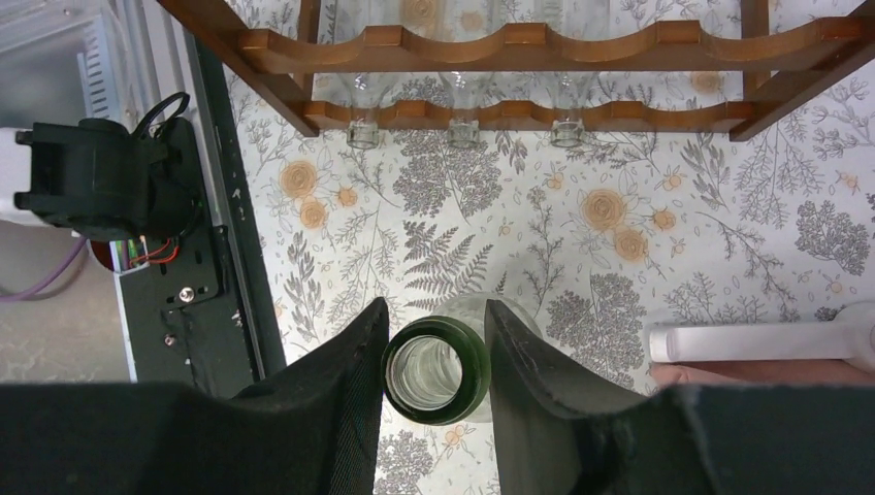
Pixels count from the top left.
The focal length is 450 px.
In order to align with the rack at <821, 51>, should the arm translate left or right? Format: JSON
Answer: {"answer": "right"}
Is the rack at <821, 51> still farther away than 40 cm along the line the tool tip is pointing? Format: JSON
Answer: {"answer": false}
